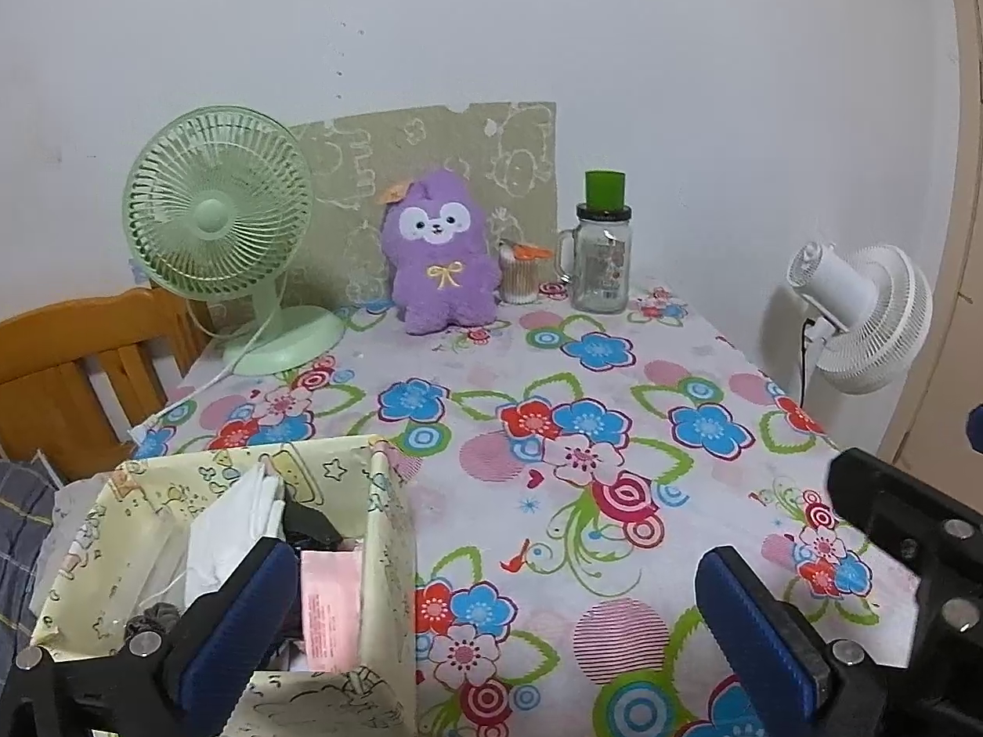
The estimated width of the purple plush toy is 12.3 cm.
